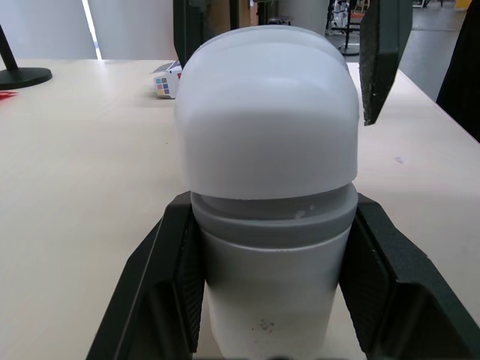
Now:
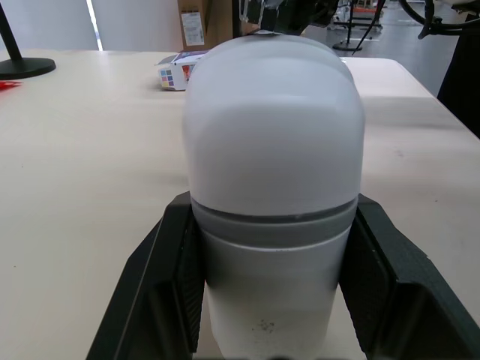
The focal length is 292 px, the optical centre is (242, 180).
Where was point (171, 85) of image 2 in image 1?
[166, 93]
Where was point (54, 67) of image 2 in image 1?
[50, 77]
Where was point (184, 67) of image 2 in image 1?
[179, 74]
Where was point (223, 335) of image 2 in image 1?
on the gripper
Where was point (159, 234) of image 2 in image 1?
on the gripper
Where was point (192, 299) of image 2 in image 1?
on the gripper
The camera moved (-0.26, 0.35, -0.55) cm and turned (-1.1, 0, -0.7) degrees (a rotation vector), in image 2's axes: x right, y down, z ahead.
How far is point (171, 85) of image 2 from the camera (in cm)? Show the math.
Match in image 1: (166, 93)
Lens distortion: small
Without the rotation = (166, 93) rotated by (1.1, 0, 0.7) degrees = (167, 86)
Parallax in x = 167 - 171 = -4 px, too small to triangulate
Estimated depth ~ 38.3 cm
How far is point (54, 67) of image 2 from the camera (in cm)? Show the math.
Match in image 1: (50, 77)
Lens distortion: small
Without the rotation = (50, 77) rotated by (1.1, 0, 0.7) degrees = (50, 68)
Parallax in x = 50 - 54 = -4 px, too small to triangulate
Estimated depth ~ 50.3 cm
